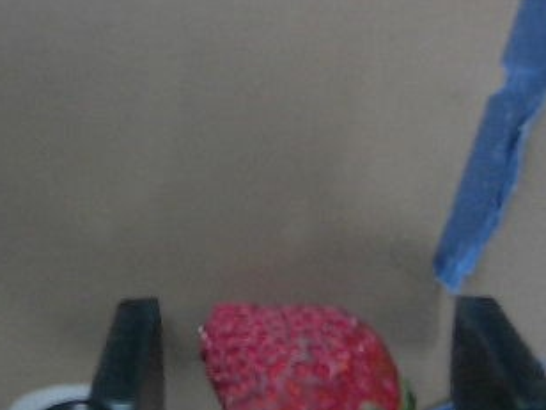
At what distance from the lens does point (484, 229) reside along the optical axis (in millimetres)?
153

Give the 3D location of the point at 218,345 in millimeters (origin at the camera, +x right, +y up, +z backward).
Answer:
(-9, -24, -146)

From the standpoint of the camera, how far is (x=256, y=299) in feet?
0.510

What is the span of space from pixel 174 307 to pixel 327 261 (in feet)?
0.097

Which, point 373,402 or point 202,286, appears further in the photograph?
point 202,286

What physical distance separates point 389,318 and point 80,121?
0.222ft

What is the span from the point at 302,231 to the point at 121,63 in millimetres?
44

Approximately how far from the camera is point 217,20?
5.43 inches

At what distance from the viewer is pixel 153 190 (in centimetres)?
14.8

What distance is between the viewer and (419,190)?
0.492 ft

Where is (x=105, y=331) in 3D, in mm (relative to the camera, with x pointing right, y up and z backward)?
(-32, -24, -157)

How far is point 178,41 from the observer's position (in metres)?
0.139

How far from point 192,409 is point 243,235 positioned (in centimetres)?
3.7

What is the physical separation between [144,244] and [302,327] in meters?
0.033

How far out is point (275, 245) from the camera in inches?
6.00

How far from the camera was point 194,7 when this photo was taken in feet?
0.450

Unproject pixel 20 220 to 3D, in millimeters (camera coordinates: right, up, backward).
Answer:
(-46, -3, -149)

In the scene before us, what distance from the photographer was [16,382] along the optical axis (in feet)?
0.524

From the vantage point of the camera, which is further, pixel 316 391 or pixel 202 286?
pixel 202 286

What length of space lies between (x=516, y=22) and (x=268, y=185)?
5.1cm
